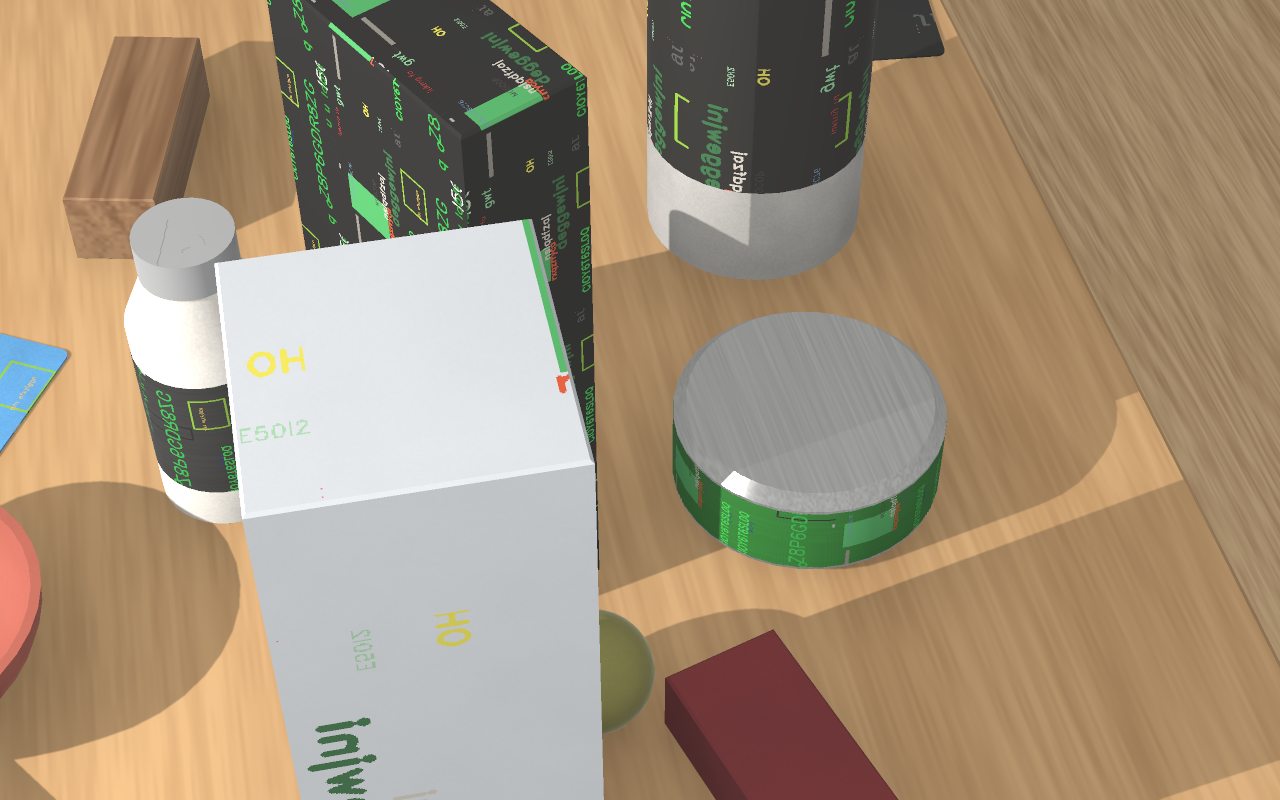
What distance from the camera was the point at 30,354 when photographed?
74.0 cm

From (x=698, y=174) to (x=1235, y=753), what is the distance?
25.7 cm

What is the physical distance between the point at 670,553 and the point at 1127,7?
1335mm

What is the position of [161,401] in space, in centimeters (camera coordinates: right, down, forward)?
(-14.3, 0.0, 65.4)

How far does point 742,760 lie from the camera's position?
0.601 meters

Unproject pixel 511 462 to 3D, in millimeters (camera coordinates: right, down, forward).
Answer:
(-25, 12, 431)

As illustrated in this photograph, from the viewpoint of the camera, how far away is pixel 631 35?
86.0 cm

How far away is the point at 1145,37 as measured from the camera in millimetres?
1863

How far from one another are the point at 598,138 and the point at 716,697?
0.898ft

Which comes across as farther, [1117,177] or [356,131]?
[1117,177]

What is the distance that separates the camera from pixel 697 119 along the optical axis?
0.721 m

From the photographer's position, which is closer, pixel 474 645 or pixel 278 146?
pixel 474 645

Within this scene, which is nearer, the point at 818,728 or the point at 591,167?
the point at 818,728

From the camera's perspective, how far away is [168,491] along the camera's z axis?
0.693 metres

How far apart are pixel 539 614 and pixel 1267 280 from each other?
130.3 centimetres

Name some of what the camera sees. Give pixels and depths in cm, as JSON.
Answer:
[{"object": "bottle", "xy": [185, 352], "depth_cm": 63.7}, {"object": "block", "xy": [136, 140], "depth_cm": 77.4}]

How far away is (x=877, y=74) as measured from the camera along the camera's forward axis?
84.3cm

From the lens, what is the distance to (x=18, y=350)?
74.2 cm
